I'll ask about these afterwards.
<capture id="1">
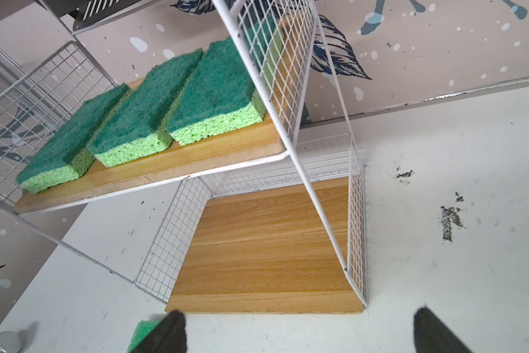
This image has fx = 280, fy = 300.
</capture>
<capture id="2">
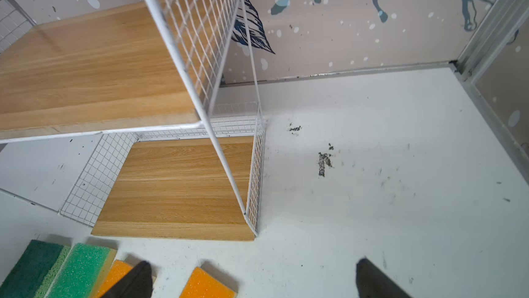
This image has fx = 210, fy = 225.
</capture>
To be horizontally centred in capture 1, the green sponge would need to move right.
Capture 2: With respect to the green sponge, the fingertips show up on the right side of the frame.
